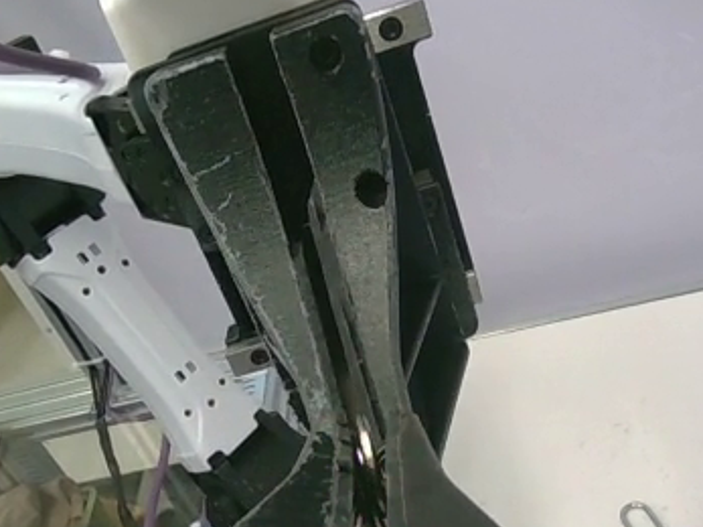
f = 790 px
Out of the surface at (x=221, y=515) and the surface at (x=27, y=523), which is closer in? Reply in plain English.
The surface at (x=221, y=515), by the look of it.
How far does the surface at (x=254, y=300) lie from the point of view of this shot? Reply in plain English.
It's about 18.5 cm away.
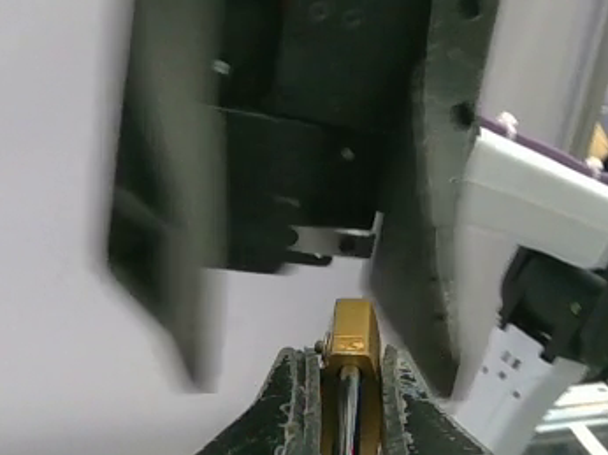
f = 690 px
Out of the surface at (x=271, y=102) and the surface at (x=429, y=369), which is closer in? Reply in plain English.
The surface at (x=429, y=369), by the look of it.
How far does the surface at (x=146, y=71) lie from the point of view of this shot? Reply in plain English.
It's about 17.4 cm away.
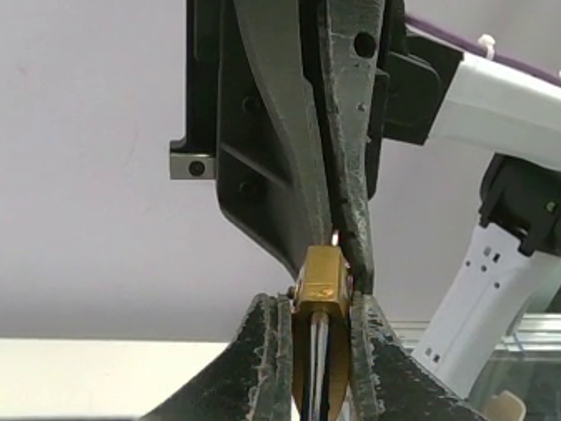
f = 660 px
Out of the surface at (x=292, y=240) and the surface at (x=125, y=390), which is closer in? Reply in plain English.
The surface at (x=292, y=240), by the look of it.
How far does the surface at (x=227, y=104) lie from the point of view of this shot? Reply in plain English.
It's about 22.0 cm away.
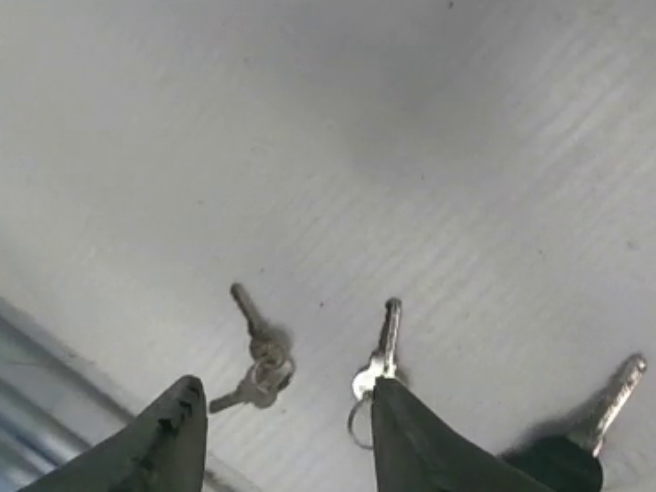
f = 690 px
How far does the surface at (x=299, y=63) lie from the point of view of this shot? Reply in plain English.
It's about 20.8 cm away.
